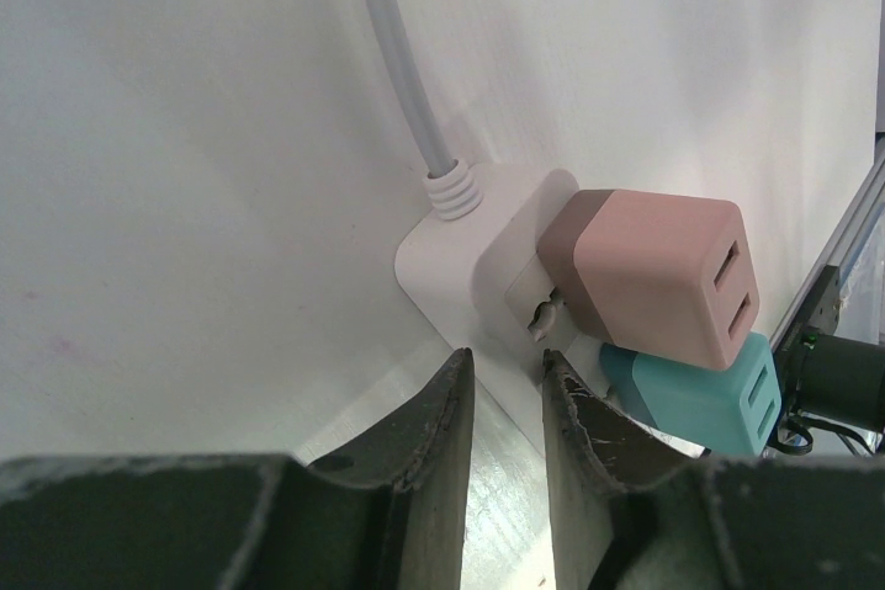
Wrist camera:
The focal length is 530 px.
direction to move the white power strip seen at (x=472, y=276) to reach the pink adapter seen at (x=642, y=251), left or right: right
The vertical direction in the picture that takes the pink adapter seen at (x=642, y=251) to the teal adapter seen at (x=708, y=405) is down.
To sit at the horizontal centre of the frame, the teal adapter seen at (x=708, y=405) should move left.
